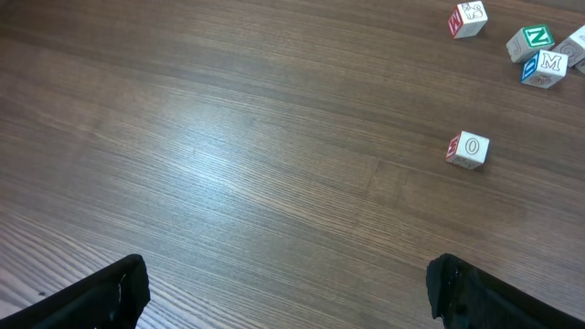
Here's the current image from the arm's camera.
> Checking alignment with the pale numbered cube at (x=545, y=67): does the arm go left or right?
Right.
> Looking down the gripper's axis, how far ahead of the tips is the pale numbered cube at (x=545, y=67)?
Roughly 299 mm.
